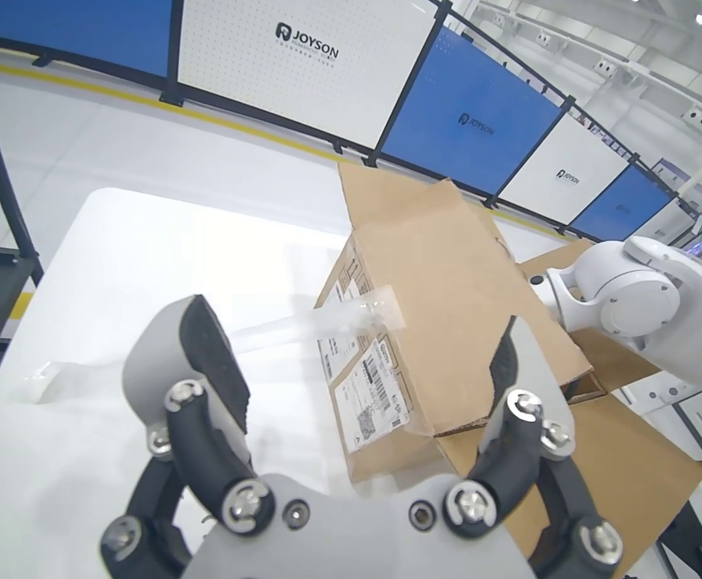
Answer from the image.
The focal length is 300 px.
- How far is pixel (315, 271) from where the picture was taken?
- It's about 51.9 cm away.
- Length of the straight line joining pixel (240, 256) and pixel (425, 435)?
- About 37.7 cm, straight-line.
- What's the distance from my viewpoint to pixel (70, 309)?
- Maybe 31.9 cm.
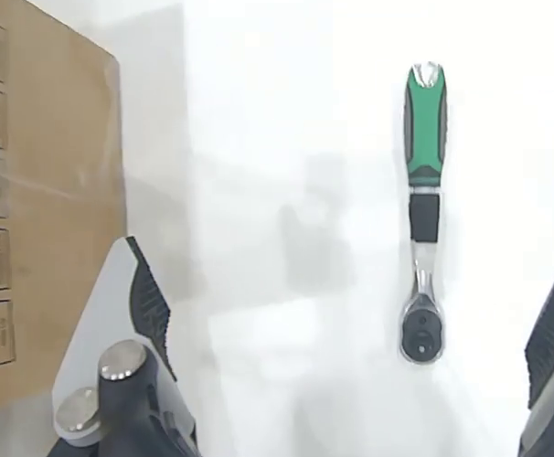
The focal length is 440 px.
- How far is the green-and-black-handled chrome ratchet wrench seen at (423, 187) from where the picture was taken?
- It's about 28.3 cm away.
- Length of the straight line joining pixel (330, 84) and pixel (474, 141)?
- About 11.3 cm, straight-line.
- What's the distance from my viewpoint to pixel (474, 141)?
- Maybe 28.5 cm.
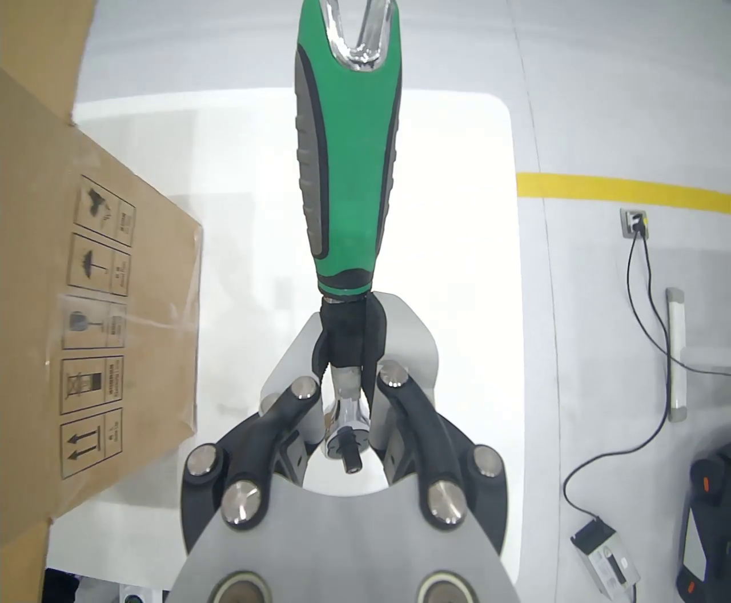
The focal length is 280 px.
- How far is the ratchet wrench seen at (349, 172) from where the picture was taken?
- It's about 7.4 cm away.
- Length of the straight line joining pixel (187, 328) and the ratchet wrench seen at (349, 172)?
- About 27.8 cm, straight-line.
- What's the distance from my viewpoint to pixel (265, 300)?
- Maybe 30.5 cm.
